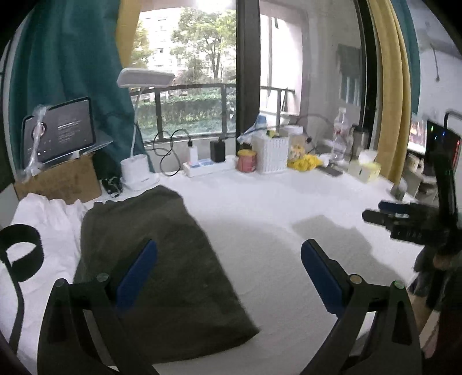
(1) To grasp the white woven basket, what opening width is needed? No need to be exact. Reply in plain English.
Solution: Edge to edge, the white woven basket spans 10 centimeters.
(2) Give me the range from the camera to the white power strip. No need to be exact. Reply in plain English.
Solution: The white power strip has a depth from the camera of 53 centimeters.
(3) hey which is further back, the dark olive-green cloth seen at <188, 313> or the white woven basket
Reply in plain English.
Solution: Between the dark olive-green cloth seen at <188, 313> and the white woven basket, the greater distance from the camera belongs to the white woven basket.
